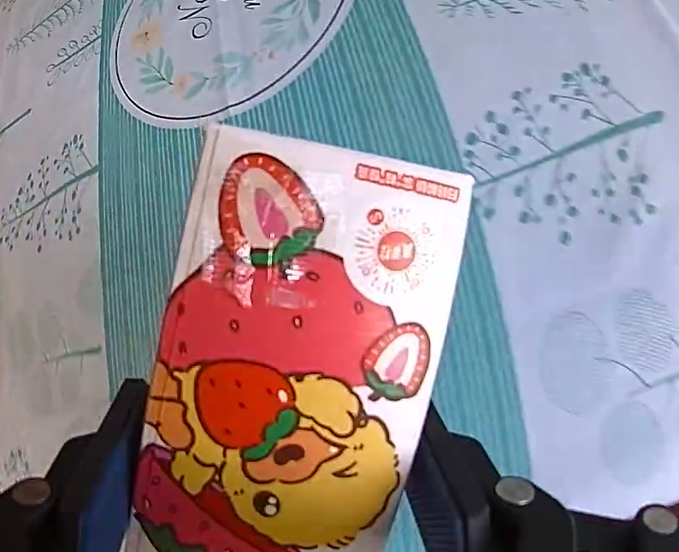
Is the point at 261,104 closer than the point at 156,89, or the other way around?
the point at 261,104

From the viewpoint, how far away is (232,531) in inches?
3.45

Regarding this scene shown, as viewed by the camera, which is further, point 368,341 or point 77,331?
point 77,331

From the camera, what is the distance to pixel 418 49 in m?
0.261

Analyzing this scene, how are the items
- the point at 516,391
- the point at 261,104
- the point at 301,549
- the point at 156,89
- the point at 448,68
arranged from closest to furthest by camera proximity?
the point at 301,549
the point at 516,391
the point at 448,68
the point at 261,104
the point at 156,89

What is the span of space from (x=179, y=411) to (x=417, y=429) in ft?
0.142

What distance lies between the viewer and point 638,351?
0.200 metres

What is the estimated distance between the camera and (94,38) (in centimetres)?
36.7

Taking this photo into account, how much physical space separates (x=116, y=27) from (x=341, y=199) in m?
0.369

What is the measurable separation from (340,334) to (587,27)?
0.770 ft

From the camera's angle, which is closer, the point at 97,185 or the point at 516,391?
the point at 516,391

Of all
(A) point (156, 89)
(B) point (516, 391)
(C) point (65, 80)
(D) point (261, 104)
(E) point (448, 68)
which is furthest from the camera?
(C) point (65, 80)

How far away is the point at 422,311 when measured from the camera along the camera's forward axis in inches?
3.63

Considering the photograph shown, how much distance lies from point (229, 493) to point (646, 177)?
219 mm

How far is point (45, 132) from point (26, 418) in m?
0.228

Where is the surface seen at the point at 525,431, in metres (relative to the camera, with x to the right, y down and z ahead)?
(0.082, 0.068, 0.212)

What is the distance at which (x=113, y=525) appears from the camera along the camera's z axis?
0.078 metres

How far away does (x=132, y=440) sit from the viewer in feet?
0.302

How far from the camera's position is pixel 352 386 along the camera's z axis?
0.091m

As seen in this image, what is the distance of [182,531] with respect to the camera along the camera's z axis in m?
0.087

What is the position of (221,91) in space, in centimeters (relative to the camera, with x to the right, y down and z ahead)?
(-7.1, -11.4, 30.3)

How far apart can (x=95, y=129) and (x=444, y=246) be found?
33.2 cm

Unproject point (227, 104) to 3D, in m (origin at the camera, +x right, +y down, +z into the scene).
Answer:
(-0.066, -0.104, 0.299)
